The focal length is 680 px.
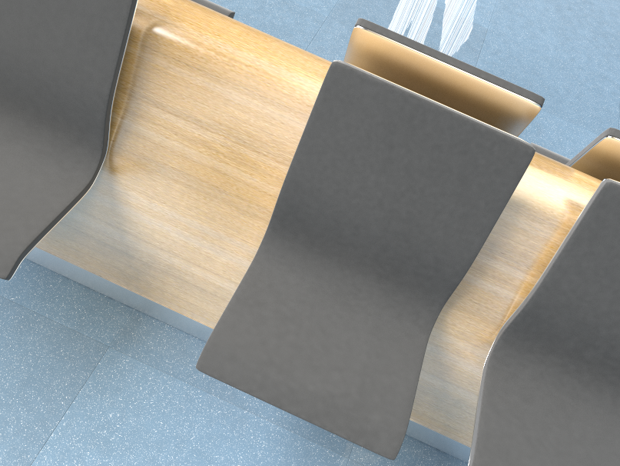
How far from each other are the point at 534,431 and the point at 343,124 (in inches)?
33.7

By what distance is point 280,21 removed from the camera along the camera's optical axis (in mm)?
3085

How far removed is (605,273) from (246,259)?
0.90m

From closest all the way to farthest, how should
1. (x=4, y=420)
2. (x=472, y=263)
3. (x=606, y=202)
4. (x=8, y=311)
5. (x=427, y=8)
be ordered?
(x=606, y=202) → (x=472, y=263) → (x=4, y=420) → (x=8, y=311) → (x=427, y=8)

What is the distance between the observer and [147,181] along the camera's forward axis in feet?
5.95

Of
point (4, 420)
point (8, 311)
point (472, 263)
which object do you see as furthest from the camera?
point (8, 311)

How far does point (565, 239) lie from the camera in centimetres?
157

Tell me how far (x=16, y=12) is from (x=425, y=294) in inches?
47.5

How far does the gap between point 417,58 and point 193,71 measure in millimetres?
542

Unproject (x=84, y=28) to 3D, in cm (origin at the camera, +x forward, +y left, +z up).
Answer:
(159, 53, 48)

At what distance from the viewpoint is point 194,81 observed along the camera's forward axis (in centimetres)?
166

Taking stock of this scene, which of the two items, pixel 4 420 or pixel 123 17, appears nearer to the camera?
pixel 123 17

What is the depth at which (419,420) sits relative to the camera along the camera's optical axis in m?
1.95

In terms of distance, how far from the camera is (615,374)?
1.70 metres

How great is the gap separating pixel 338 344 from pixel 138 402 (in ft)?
1.96

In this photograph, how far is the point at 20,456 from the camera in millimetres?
1685

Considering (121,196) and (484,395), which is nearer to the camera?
(484,395)

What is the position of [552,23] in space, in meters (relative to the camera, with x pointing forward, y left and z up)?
(3.71, -1.33, 1.14)

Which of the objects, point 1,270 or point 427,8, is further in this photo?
point 427,8

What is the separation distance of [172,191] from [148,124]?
187 mm

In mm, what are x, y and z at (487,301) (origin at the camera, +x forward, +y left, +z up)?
(1740, -452, -175)

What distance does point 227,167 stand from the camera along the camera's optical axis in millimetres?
1741

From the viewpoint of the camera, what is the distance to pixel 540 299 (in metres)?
1.63
